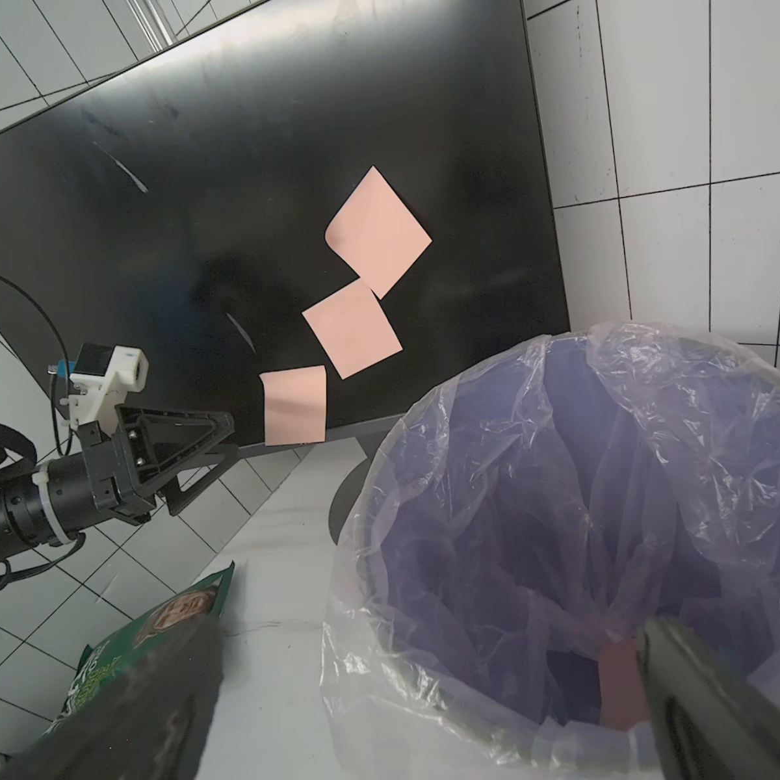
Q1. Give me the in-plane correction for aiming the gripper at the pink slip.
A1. Move 14.0 centimetres to the right and 23.9 centimetres down to align with the pink slip.

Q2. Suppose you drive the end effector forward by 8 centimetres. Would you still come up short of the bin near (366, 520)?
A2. yes

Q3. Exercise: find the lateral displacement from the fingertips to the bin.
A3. Around 4.2 centimetres to the left.

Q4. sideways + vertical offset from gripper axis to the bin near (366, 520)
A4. To line the gripper up with the bin near (366, 520) in its own frame, it should move 4.2 centimetres to the left and 9.8 centimetres down.

